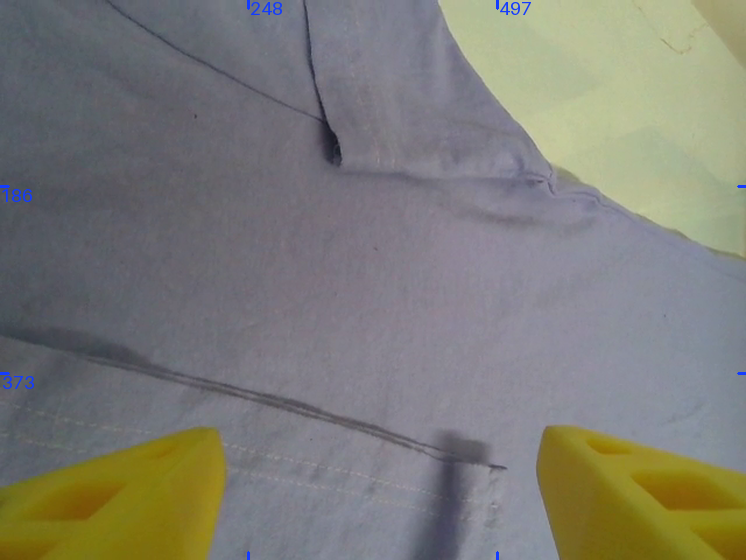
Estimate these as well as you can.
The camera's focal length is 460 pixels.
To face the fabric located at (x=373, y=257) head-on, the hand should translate 0.2 centimetres left and 0.2 centimetres up.
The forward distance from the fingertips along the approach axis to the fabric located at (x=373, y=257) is 9.5 centimetres.
